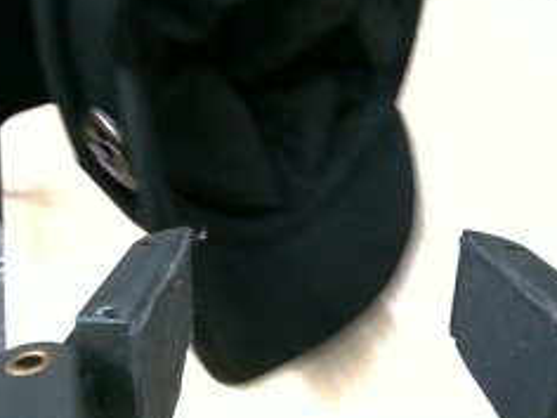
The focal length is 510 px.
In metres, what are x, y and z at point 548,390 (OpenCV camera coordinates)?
(0.038, 0.026, 0.072)

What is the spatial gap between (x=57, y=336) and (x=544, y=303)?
0.999ft

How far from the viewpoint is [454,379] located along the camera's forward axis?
10.58 inches

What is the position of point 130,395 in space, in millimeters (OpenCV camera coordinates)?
(-20, 25, 69)

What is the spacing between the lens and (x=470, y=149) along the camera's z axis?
1.306 feet

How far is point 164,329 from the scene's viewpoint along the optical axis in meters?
0.080

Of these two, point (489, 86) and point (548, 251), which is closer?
point (548, 251)

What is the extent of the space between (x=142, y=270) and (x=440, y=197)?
0.315 m

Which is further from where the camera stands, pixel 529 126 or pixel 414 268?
pixel 529 126

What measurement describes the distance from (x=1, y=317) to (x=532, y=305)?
1223 mm

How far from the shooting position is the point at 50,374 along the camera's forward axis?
0.060m

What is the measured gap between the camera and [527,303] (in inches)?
3.04

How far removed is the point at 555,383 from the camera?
71mm

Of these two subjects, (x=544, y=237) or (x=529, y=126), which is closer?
(x=544, y=237)

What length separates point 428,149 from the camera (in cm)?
40.4

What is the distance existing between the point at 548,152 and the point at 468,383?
0.207 m

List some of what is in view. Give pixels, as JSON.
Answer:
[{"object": "metal ring", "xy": [102, 145]}, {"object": "brim", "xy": [293, 286]}]

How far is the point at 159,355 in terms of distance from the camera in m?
0.077
